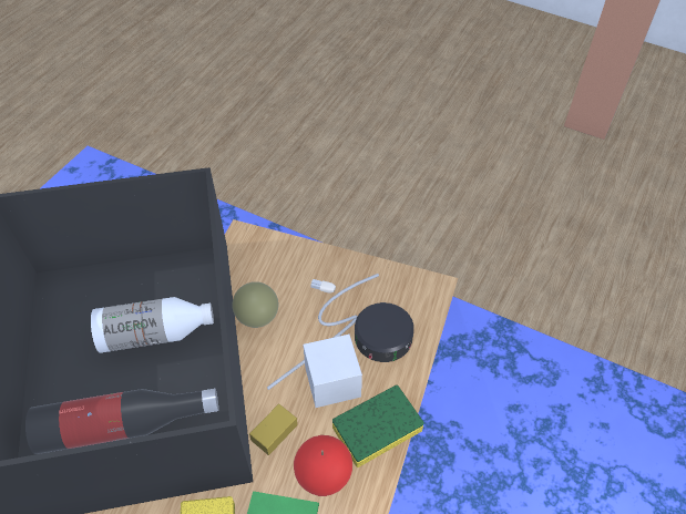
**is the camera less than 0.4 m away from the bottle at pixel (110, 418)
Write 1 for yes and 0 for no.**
0

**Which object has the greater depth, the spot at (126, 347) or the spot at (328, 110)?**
spot at (328, 110)

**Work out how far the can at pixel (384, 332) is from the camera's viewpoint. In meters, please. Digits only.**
0.960

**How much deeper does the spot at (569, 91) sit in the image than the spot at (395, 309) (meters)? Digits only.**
1.650

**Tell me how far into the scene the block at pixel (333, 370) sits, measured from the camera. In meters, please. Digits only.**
0.890

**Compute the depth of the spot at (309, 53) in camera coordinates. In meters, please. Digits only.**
2.781

